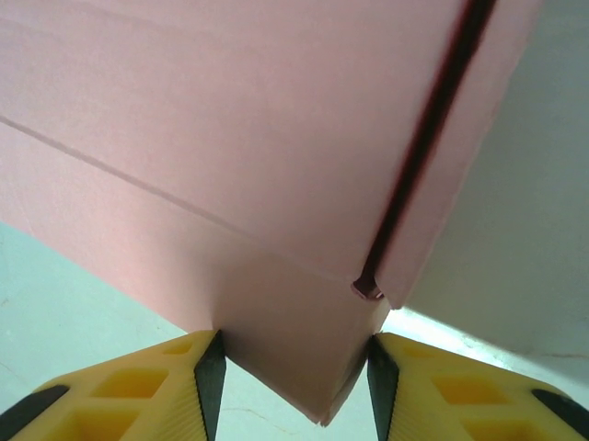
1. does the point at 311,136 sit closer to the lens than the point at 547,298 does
Yes.
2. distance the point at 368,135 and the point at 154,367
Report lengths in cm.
6.0cm.
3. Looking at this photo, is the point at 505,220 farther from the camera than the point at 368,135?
Yes.
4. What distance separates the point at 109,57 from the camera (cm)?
7.6cm.
